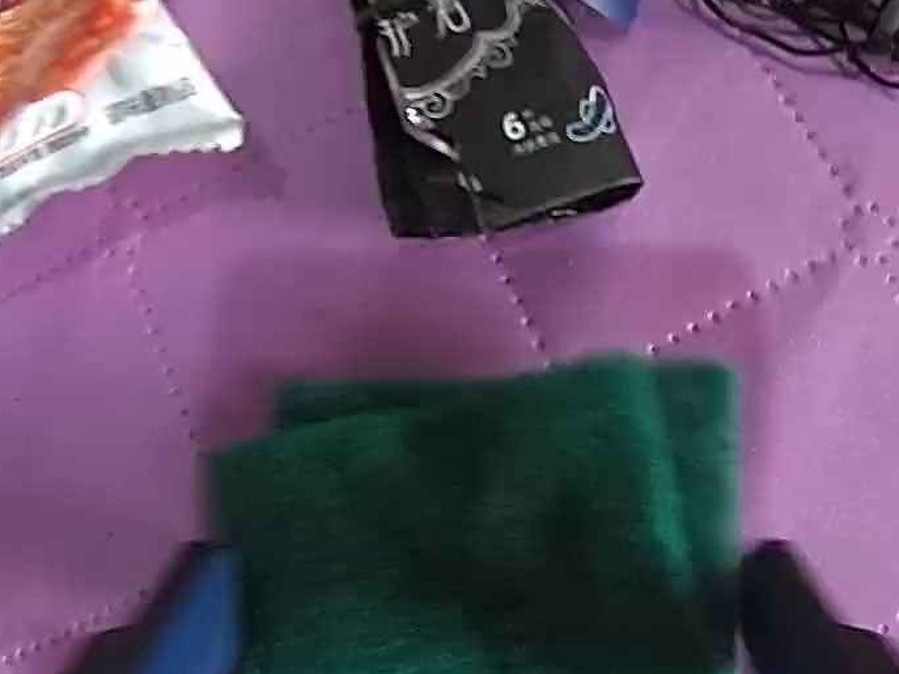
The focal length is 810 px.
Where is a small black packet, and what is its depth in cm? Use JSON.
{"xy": [492, 113], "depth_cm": 11.4}
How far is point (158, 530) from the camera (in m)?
0.125
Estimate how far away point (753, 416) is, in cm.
12.3
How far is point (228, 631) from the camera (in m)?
0.105
